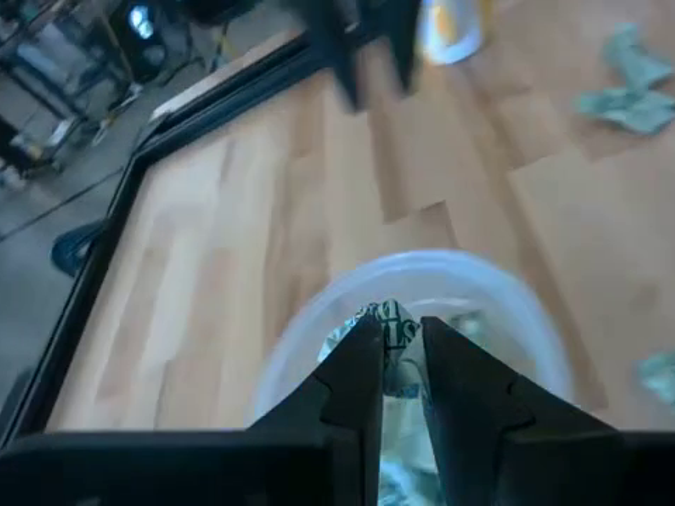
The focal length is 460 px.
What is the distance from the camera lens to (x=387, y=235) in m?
0.31

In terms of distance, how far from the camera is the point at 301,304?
0.31 meters

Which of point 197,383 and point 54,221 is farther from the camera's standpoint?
point 54,221

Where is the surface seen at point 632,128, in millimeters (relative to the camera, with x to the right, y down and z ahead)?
(169, -71, 251)

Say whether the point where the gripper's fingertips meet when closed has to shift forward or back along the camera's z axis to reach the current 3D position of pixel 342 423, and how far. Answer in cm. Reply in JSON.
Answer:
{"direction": "back", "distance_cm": 4.9}

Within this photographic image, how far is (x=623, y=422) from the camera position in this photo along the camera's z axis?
0.17m

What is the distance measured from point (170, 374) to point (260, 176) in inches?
7.79

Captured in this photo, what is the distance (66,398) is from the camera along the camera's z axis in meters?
0.39

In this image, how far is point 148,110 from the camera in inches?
142.37

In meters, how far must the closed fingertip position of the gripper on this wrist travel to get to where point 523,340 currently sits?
0.05

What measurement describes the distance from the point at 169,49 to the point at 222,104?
3.66 m

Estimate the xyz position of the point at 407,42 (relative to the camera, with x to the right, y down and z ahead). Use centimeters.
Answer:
(2.5, -7.6, 16.4)

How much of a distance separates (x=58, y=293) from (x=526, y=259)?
2.85 m

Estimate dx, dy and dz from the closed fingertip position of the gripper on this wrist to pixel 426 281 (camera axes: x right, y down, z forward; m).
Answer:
(0.018, -0.009, 0.061)

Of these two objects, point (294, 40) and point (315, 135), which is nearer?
point (315, 135)

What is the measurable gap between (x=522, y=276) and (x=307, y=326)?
0.421 ft

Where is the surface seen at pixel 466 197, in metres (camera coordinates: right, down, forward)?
(0.083, -0.036, 0.288)

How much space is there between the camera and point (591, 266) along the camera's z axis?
0.717ft

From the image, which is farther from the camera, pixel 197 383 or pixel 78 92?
pixel 78 92

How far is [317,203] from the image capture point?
369 millimetres

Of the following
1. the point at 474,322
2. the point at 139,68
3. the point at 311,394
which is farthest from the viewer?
the point at 139,68

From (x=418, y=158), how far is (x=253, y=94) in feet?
0.94

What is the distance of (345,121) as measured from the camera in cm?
42.0

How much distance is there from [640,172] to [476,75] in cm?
16.9

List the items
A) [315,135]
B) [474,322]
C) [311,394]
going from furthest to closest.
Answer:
1. [315,135]
2. [474,322]
3. [311,394]

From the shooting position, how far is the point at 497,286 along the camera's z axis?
14.5 centimetres

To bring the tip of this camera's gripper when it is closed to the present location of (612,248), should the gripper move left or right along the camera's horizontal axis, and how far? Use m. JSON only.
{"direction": "right", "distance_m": 0.121}
